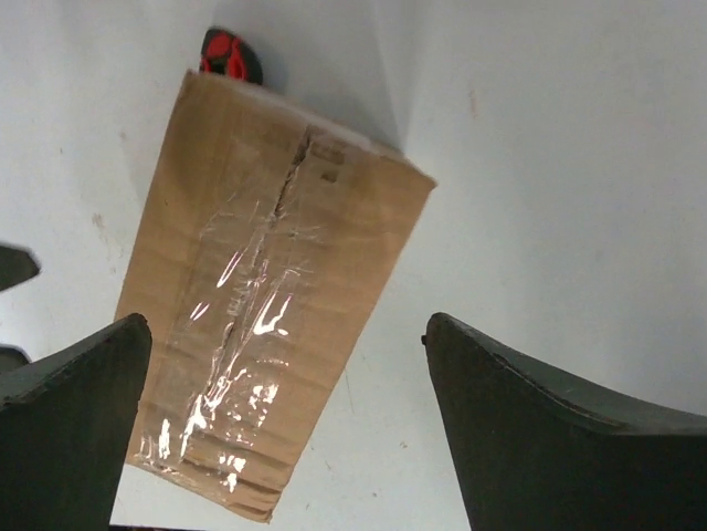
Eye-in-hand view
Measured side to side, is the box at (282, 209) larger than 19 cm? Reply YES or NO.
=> NO
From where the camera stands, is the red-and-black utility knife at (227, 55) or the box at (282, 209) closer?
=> box
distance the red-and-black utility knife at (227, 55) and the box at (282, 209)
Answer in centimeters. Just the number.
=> 16.7
